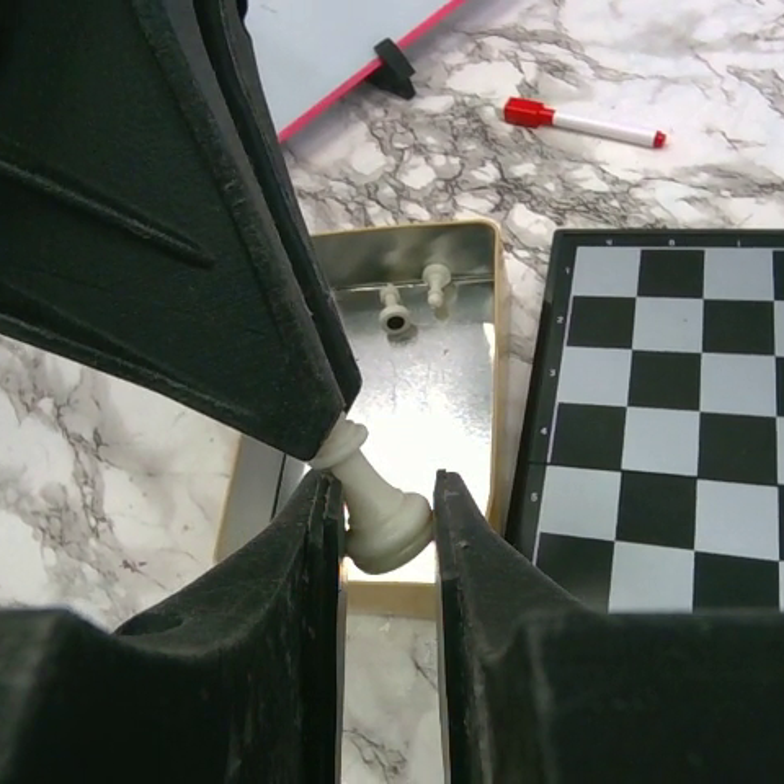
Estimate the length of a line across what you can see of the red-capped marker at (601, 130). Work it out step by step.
Physical size ≈ 10.3 cm
Edges: (504, 107), (662, 146)
Size in pixels = √((662 − 504)² + (146 − 107)²) = 163 px
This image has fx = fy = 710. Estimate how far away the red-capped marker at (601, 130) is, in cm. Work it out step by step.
Depth = focal length × physical size ÷ size in pixels = 710 × 10.3 ÷ 163 = 44.9 cm
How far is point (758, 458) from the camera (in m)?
0.300
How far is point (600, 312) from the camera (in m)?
0.356
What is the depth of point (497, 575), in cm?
8.8
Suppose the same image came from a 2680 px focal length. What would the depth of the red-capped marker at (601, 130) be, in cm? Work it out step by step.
Depth = focal length × physical size ÷ size in pixels = 2680 × 10.3 ÷ 163 = 169.3 cm
